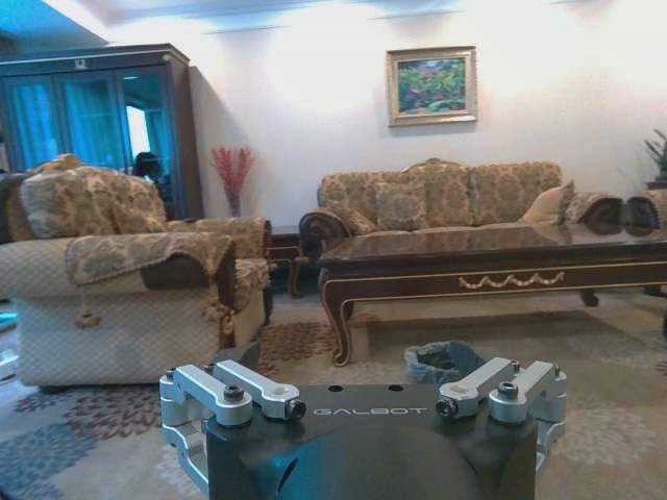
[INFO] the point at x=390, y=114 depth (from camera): 374 cm.
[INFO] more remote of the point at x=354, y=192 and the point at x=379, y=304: The point at x=354, y=192.
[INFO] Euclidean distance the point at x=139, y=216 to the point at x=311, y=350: 112 cm.
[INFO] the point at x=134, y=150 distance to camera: 353 cm.
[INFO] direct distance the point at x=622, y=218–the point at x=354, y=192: 200 cm.
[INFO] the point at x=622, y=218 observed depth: 289 cm.
